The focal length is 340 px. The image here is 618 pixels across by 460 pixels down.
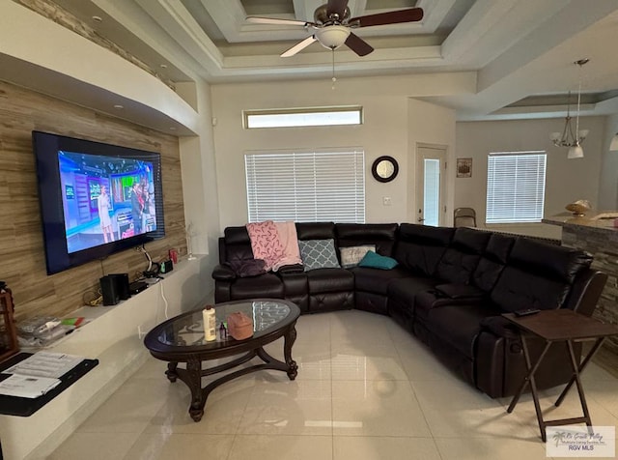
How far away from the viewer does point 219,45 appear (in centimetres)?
420

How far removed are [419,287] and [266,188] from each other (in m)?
2.66

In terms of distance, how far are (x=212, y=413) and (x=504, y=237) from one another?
2811 mm

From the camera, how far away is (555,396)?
236 cm

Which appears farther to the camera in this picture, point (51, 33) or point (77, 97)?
point (77, 97)

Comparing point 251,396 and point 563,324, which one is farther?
point 251,396

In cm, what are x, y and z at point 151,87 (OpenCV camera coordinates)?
(-136, -123, 294)

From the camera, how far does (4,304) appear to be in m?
1.79

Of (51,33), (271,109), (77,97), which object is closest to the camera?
(51,33)

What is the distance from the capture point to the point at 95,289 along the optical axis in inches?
109

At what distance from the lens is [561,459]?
1.84 metres

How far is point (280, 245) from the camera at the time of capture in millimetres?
4375

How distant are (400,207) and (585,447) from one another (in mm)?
3442

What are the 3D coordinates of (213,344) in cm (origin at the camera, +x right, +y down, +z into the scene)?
(-62, 75, 224)

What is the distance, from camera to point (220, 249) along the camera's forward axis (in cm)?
445

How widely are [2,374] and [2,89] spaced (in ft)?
5.34

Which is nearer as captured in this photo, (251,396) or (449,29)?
(251,396)

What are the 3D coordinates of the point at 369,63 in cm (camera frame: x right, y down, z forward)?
(74, -204, 418)

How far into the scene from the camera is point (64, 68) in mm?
2000

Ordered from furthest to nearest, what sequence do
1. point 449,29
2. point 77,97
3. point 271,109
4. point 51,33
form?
point 271,109
point 449,29
point 77,97
point 51,33

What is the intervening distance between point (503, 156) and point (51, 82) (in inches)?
279

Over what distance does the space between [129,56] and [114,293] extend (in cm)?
222

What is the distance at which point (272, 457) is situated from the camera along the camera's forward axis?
1913 millimetres
